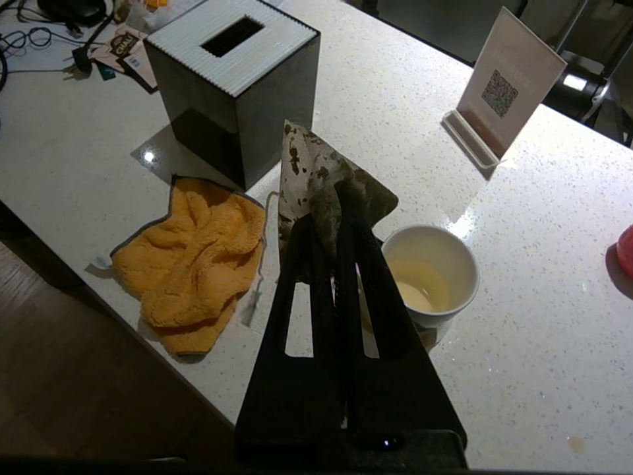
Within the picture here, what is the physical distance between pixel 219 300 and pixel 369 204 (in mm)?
336

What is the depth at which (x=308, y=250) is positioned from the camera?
0.377 feet

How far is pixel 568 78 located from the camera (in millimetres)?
1233

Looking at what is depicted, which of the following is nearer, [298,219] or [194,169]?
[298,219]

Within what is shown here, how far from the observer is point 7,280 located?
52.57 inches

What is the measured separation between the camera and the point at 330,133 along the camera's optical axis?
1.930 feet

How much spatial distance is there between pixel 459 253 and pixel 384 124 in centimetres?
26.5

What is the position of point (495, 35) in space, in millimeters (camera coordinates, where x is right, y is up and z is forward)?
(208, 236, 502)

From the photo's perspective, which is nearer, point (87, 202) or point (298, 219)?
point (298, 219)

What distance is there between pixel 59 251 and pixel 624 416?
24.82 inches

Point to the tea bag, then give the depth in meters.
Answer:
(320, 179), 0.114 meters

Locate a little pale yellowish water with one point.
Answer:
(428, 290)

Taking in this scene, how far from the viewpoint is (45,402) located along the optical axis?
1168mm

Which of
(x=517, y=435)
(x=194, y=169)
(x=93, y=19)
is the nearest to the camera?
(x=517, y=435)

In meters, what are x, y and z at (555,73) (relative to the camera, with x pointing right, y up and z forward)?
(0.248, 0.171, 0.450)

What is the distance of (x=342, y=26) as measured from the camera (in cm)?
70.2

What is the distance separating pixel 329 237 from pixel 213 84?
1.151 ft

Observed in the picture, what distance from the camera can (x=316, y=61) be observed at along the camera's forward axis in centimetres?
47.8

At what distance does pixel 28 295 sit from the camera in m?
1.314
